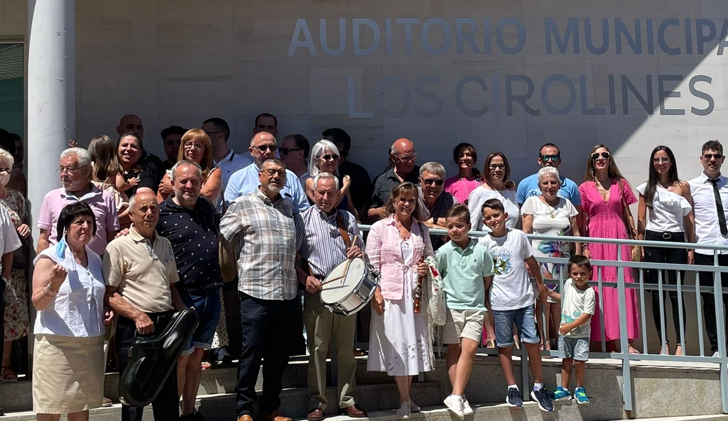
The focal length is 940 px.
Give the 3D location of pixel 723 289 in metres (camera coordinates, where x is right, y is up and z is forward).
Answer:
(3.15, -0.69, 8.35)

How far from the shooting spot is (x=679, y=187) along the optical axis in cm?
880

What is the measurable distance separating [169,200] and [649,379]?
13.2ft

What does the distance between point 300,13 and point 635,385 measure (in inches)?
188

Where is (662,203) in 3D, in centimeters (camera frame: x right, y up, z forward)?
(273, 6, 873)

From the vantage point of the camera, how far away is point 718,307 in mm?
7655

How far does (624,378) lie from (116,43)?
5.55m

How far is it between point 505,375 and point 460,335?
503 mm

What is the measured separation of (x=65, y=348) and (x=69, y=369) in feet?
0.40

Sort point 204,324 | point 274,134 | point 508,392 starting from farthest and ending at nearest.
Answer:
point 274,134, point 508,392, point 204,324

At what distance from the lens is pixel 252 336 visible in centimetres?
603

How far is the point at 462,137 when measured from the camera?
965 centimetres

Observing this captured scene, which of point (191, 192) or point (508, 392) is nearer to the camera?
point (191, 192)

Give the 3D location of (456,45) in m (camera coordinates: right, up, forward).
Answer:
(0.95, 1.68, 9.73)

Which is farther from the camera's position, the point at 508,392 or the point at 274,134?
the point at 274,134

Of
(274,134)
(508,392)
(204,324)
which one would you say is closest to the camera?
(204,324)

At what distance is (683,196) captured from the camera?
877 cm

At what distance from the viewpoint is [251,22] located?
933cm

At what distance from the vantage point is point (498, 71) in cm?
977

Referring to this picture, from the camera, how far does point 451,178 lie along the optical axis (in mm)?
9260

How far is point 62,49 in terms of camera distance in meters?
6.65

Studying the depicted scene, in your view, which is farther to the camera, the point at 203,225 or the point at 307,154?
the point at 307,154

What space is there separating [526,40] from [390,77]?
150 cm
